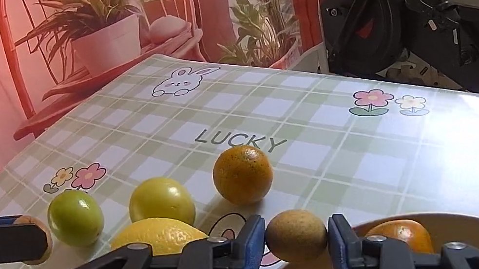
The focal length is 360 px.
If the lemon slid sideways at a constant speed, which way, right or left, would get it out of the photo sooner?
left

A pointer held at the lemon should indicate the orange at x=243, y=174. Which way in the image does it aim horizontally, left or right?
right

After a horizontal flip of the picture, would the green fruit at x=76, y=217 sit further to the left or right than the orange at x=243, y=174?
right

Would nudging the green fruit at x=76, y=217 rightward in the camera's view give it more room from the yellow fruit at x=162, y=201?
no

